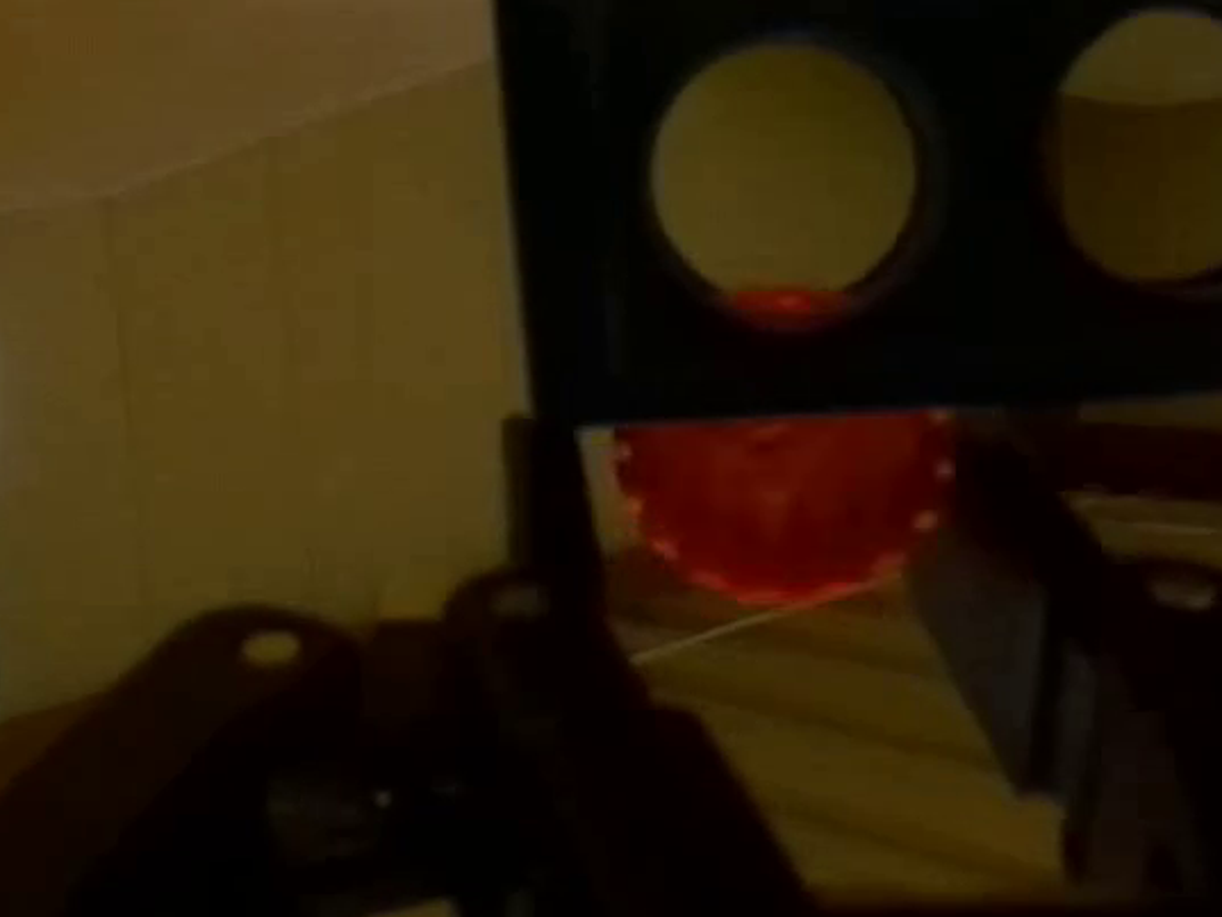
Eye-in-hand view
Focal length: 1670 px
[request] Grasp planning: width of the red disc?
[reply] roughly 1.7 centimeters
[request] Depth of the red disc from the viewer?
[reply] roughly 15.4 centimeters
[request] What is the real-world size of the red disc at its longest?
[reply] roughly 3.0 centimeters
